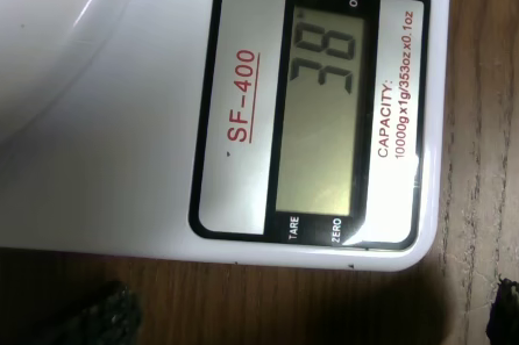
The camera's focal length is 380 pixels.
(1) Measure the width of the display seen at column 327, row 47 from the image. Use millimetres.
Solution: 19 millimetres.
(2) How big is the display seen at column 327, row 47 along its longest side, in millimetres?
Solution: 52 millimetres.
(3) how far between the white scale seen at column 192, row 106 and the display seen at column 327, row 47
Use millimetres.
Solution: 37 millimetres.
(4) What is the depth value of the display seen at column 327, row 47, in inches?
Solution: 4 inches.
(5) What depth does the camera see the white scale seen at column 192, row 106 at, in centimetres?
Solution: 9 centimetres.
